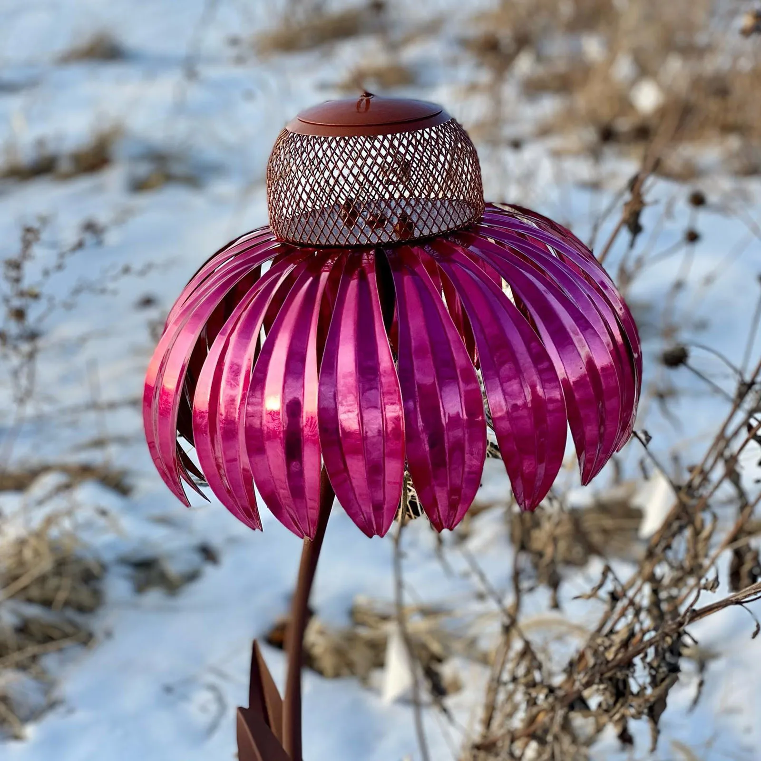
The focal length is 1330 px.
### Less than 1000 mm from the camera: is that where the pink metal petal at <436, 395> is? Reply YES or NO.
YES.

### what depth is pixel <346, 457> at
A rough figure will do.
Roughly 831 mm from the viewpoint.

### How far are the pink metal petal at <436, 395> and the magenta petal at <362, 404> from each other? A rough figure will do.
46 mm

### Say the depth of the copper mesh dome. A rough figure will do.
Maybe 885 mm.

